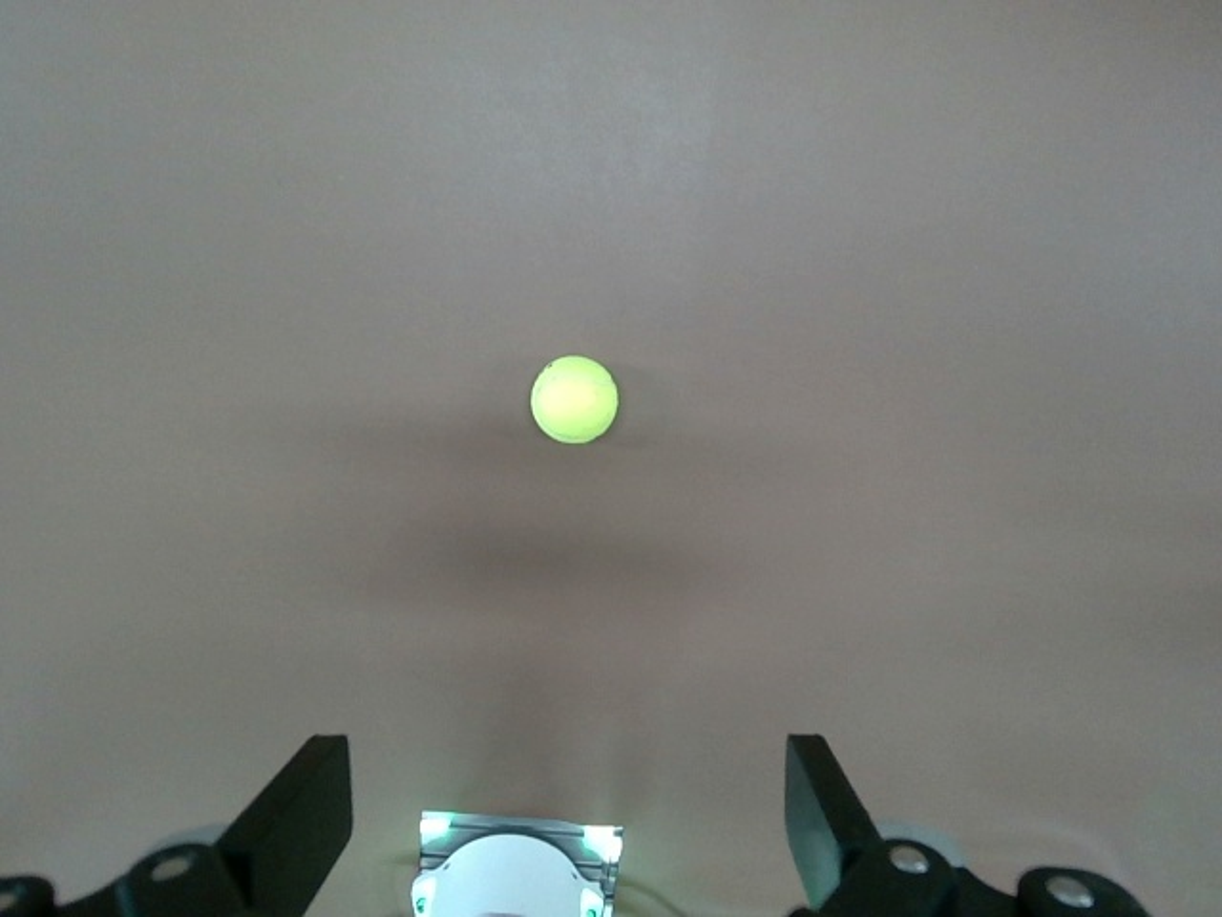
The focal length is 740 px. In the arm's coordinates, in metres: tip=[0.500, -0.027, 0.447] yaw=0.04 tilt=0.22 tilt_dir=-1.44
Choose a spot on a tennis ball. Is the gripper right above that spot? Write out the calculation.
Tennis ball: at (575, 396)
Spot straight below the gripper: (590, 386)
Gap right in the image ≈ -0.011 m
Gap up in the image ≈ -0.007 m
Image right, in the arm's axes = (cos(yaw), sin(yaw)) = (cos(0.04), sin(0.04)) = (0.999, 0.040)
Image up, in the arm's axes = (-sin(yaw), cos(yaw)) = (-0.040, 0.999)
Move = gap right * image right + gap up * image up = -0.011 * (0.999, 0.040) + (-0.007) * (-0.040, 0.999) = (-0.011, -0.007) m
New position = tip + move = (0.500, -0.027) + (-0.011, -0.007) = (0.489, -0.034) m
Length of the move = sqrt((-0.011)^2 + (-0.007)^2) = 0.013 m
Lined up (within 0.02 m)? 0.013 < 0.02, so yes
